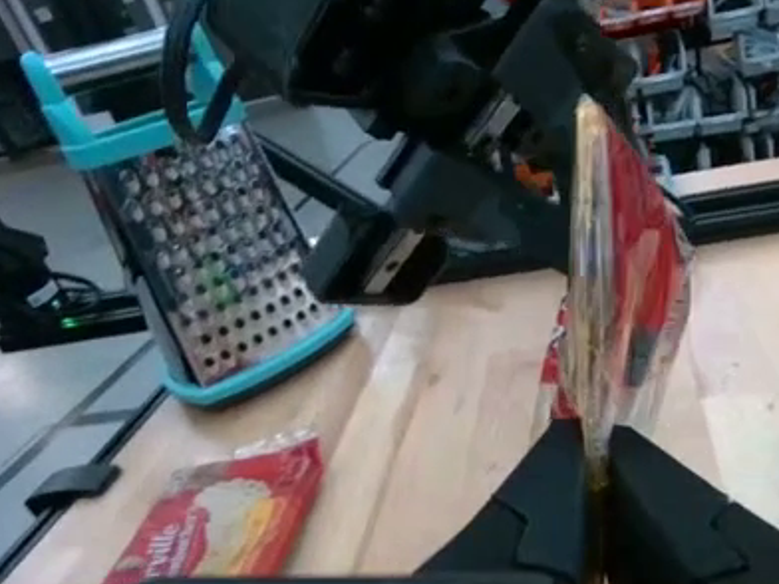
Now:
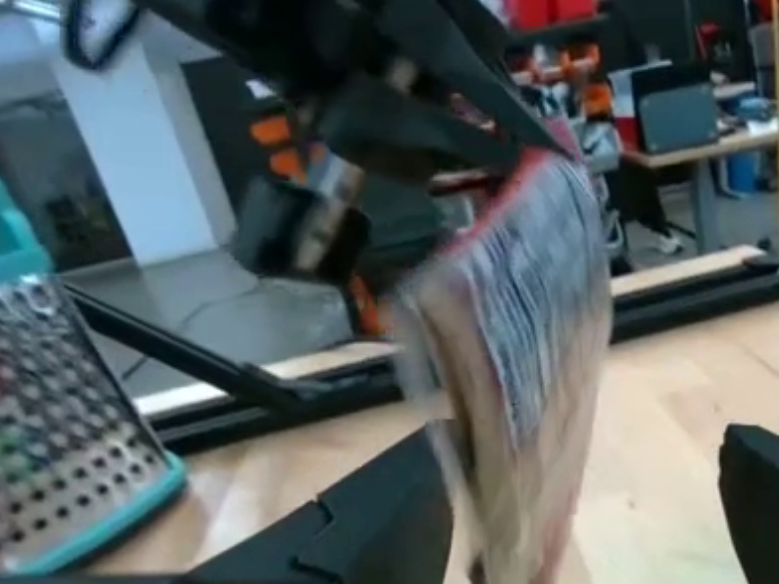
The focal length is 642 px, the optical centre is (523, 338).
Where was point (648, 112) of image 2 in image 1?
out of view
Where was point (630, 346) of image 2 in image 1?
out of view
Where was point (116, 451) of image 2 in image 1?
[297, 291]
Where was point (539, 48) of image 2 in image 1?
out of view
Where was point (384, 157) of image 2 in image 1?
moved
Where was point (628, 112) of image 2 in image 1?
out of view
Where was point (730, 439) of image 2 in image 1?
on the gripper
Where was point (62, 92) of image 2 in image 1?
out of view
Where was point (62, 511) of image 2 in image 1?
[257, 338]
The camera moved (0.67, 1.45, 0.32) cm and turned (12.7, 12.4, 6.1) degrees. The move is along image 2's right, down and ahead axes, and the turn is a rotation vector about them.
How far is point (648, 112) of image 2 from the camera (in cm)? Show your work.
In image 1: out of view, so can't triangulate
Estimated depth ≈ 211.0 cm
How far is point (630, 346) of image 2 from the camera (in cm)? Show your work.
In image 1: out of view, so can't triangulate
Estimated depth ≈ 58.0 cm
